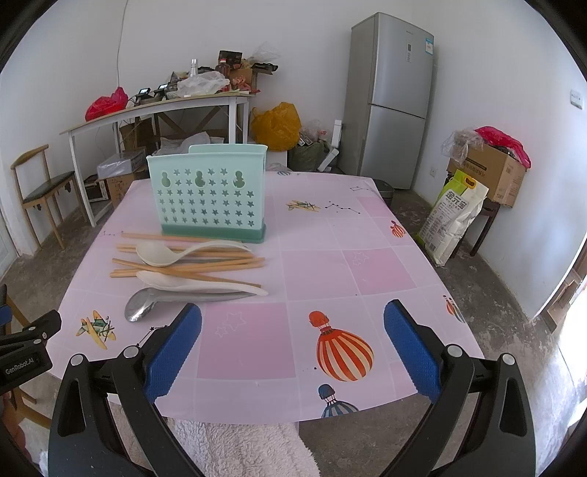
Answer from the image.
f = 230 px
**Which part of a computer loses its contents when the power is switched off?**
The RAM

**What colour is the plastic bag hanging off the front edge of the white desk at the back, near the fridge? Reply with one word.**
Yellow

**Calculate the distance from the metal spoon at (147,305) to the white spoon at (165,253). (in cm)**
10.6

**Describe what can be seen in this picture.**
A gripper with two black-framed fingers reaches towards a table with a patterned cover, where a basket, several spoons and some wooden sticks are laid out in a cluttered room.

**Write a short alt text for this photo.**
A robot gripper faces a table set with spoons, wooden sticks and a basket.

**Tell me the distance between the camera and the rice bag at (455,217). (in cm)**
98.2

